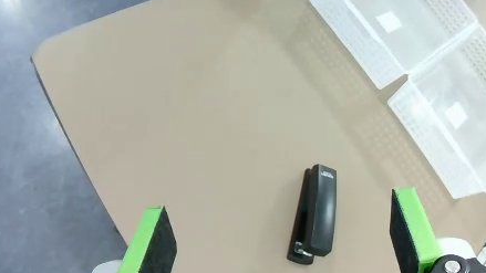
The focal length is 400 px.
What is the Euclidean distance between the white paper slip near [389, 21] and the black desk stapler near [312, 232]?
approx. 0.443 meters
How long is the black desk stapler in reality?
approx. 0.121 meters
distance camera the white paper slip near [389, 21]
approx. 0.696 meters
